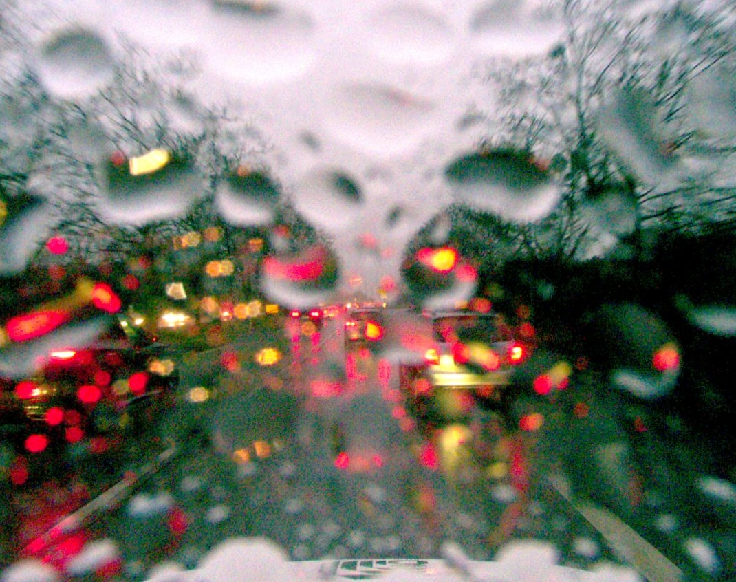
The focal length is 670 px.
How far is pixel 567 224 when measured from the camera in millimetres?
33012

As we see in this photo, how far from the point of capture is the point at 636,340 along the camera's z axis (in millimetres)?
18893

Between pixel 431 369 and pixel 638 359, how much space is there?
8.59 meters

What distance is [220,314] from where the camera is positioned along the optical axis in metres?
41.9

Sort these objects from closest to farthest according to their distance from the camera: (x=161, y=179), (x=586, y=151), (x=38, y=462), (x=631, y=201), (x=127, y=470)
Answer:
(x=127, y=470) → (x=38, y=462) → (x=586, y=151) → (x=631, y=201) → (x=161, y=179)

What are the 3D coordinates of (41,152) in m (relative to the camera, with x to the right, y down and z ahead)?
(-8.20, -3.41, 16.77)

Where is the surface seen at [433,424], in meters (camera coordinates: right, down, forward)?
(0.89, 1.83, 9.19)

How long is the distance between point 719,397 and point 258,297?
140 ft

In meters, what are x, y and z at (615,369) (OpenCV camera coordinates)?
(5.55, 1.75, 14.99)

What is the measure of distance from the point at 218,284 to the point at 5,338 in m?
35.3

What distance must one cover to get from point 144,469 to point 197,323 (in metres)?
55.2

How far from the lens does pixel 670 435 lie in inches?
304

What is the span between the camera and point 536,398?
9382 mm

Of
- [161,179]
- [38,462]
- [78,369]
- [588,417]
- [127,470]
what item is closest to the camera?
[127,470]

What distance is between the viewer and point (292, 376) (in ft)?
166

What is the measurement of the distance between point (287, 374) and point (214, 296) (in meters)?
11.3

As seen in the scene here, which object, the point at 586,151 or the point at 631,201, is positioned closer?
the point at 586,151

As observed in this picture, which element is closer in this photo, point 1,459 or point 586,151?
point 1,459

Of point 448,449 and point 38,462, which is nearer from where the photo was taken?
point 38,462

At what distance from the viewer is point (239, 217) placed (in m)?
33.4

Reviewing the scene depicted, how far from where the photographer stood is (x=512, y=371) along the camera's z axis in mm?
9462

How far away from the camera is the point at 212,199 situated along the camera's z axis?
32.2 meters

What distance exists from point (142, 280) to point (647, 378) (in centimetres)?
2293
